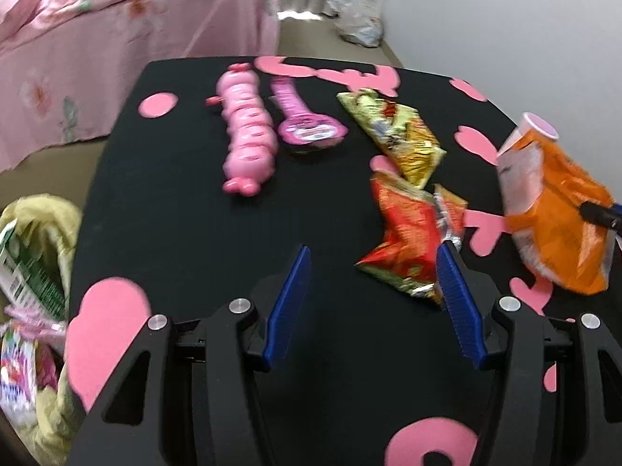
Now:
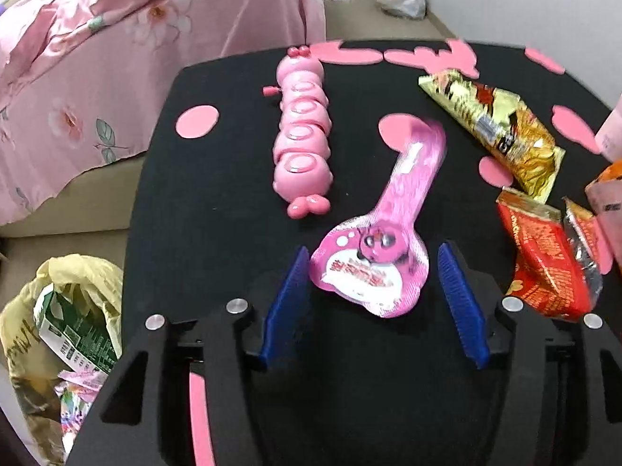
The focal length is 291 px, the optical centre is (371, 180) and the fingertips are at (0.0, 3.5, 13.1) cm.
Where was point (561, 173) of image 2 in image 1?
[441, 169]
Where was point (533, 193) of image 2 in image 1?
[415, 182]
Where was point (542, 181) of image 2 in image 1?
[423, 173]
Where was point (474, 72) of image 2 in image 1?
[391, 93]
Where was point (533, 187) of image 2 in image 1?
[414, 177]
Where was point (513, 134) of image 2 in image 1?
[404, 137]
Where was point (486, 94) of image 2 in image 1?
[392, 108]
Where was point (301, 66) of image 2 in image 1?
[241, 80]
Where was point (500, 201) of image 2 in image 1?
[373, 179]
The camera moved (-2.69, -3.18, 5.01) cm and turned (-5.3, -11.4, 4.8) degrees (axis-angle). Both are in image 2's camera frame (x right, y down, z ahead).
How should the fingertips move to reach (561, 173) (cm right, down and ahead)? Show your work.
In image 1: (441, 169)
Lens distortion: too large to triangulate
Depth ~ 19.7 cm
Right of the camera ~ 15.2 cm
Down from the camera ~ -0.5 cm
Offset = (right, down, depth) - fingertips = (15.2, -0.5, 19.7) - (0.0, 3.5, 13.1) = (15.2, -4.0, 6.6) cm
Between the fingers? no
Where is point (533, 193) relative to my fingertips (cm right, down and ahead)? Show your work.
In image 1: (415, 182)
Lens distortion: too large to triangulate
Depth ~ 16.5 cm
Right of the camera ~ 10.4 cm
Down from the camera ~ 0.8 cm
Offset = (right, down, depth) - fingertips = (10.4, 0.8, 16.5) - (0.0, 3.5, 13.1) = (10.4, -2.7, 3.4) cm
Between the fingers? no
